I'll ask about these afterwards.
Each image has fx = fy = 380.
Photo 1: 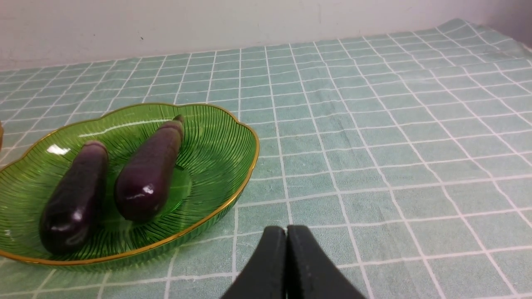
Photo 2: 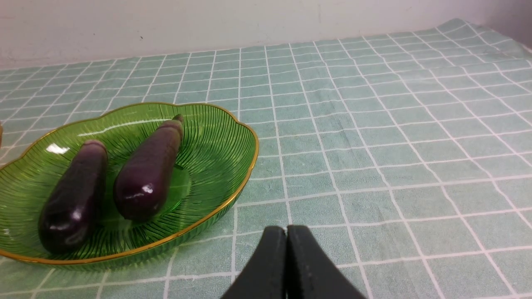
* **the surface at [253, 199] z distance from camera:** 14.2 in.
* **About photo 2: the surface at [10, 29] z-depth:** 28.3 in.
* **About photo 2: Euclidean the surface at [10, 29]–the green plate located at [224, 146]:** 23.1 in.
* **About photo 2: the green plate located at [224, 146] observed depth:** 16.5 in.
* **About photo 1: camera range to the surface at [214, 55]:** 28.6 in.
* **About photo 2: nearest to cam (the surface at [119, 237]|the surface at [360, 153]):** The surface at [119, 237].
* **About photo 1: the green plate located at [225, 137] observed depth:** 16.8 in.
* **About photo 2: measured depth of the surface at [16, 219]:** 13.1 in.
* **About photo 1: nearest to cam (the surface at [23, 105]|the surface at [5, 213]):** The surface at [5, 213].
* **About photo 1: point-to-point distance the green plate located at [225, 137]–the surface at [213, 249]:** 6.1 in.
